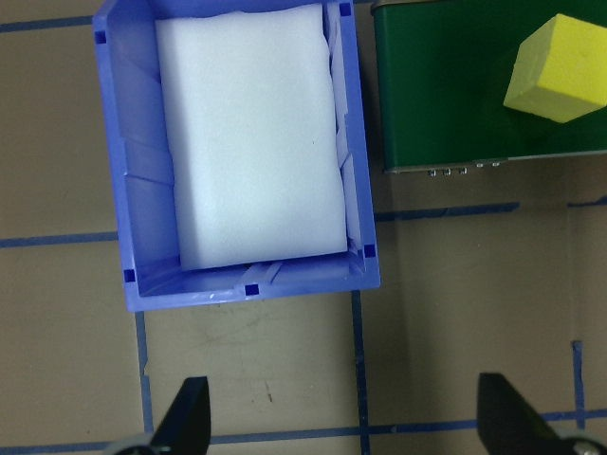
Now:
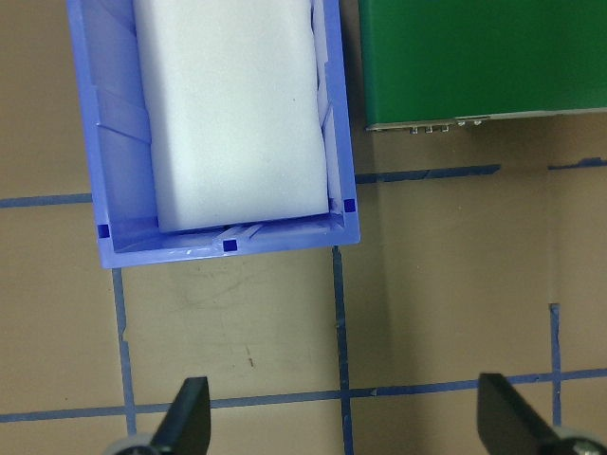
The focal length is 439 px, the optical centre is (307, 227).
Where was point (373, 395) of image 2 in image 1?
[392, 432]
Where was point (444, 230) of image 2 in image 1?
[462, 268]
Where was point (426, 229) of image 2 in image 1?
[444, 267]
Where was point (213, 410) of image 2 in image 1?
[233, 446]
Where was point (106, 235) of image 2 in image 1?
[132, 280]
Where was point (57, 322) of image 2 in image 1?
[81, 357]
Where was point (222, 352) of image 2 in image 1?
[241, 387]
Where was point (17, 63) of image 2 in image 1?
[48, 108]
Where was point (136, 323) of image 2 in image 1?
[157, 358]
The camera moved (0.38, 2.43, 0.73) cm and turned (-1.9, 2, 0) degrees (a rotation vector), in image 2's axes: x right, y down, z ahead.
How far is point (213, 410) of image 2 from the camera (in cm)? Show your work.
In image 1: (233, 446)
Lens distortion: small
With the camera's turn undone = (233, 446) rotated by (1.9, -2, 0) degrees = (218, 429)
Disparity in y = 429 − 410 = 19 px
Pixels from centre = 429 − 227 = 202 px
Depth = (focal length × move down − pixels from centre × move ahead) / disparity = (439 × 2.43 − 202 × 0.73) / 19 = (1066.77 − 147.46) / 19 = 919.31 / 19 = 48.4 cm
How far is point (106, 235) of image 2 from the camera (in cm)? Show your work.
In image 1: (132, 280)
Lens distortion: small
With the camera's turn undone = (132, 280) rotated by (1.9, -2, 0) degrees = (115, 266)
Disparity in y = 266 − 235 = 31 px
Pixels from centre = 266 − 227 = 39 px
Depth = (focal length × move down − pixels from centre × move ahead) / disparity = (439 × 2.43 − 39 × 0.73) / 31 = (1066.77 − 28.47) / 31 = 1038.3 / 31 = 33.5 cm
